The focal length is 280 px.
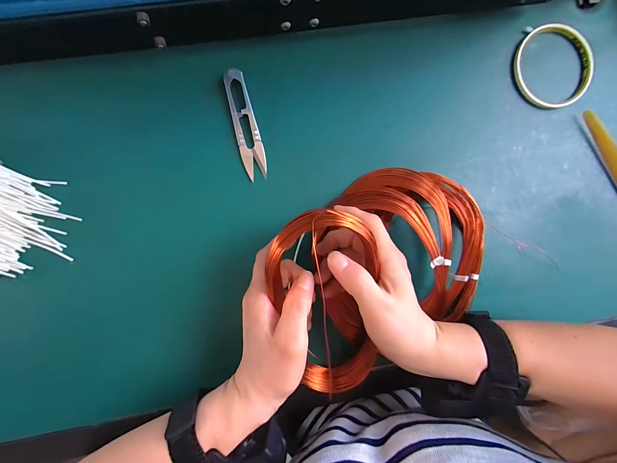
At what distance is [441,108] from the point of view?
31.1cm

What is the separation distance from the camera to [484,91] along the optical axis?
0.299 metres

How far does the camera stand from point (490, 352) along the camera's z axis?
21.0cm

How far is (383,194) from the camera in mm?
273

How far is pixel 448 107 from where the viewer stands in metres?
0.309

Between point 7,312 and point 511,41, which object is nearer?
point 7,312

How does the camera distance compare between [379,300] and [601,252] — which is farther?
[601,252]

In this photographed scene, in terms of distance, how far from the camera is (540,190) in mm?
299

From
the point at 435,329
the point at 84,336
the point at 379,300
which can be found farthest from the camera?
the point at 84,336

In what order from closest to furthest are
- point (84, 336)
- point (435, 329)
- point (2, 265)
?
point (435, 329) → point (2, 265) → point (84, 336)

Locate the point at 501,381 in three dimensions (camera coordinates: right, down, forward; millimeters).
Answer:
(142, 110, 206)

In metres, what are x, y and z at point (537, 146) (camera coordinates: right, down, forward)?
(0.247, -0.092, 0.303)

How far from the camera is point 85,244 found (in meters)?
0.272

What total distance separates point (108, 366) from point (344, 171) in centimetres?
33.5

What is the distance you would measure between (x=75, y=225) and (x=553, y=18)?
52.6 cm

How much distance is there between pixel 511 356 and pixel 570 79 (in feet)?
0.990

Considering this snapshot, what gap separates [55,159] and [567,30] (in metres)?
0.528

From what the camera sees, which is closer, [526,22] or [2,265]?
[2,265]

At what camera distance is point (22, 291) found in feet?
0.865

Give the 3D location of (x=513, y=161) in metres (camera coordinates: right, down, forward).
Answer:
(0.222, -0.075, 0.304)

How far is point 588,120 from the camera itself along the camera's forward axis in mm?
299

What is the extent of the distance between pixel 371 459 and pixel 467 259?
0.195m

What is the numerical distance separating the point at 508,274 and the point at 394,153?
0.180 meters
